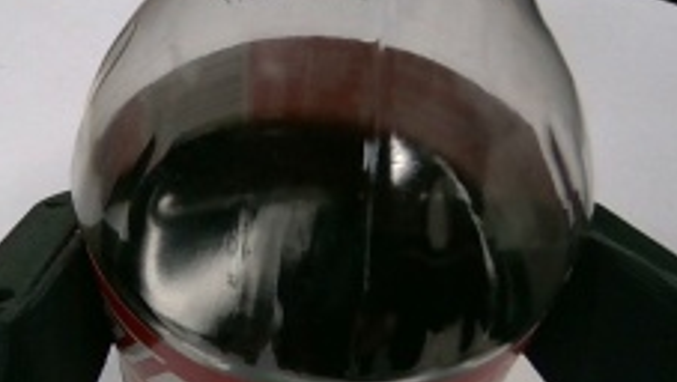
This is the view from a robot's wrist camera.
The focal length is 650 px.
### From this vantage point, how far off is the surface at column 43, row 350, in inches?
2.9 inches

### how far is the surface at column 592, row 64 from the cola bottle at column 335, row 237 in real life
Measure in inches.
14.0 inches

### Give an estimate of the distance between the surface at column 43, row 350 and the surface at column 654, row 150. Measure in inches.
12.9 inches

### Identify the one closer to the camera: the cola bottle at column 335, row 237 or the surface at column 609, row 7.
the cola bottle at column 335, row 237

### What depth does the camera see the surface at column 404, row 16 at, in inches?
2.7 inches

### So how far away from us is the surface at column 592, row 64 in this picture, in inches?
15.3 inches

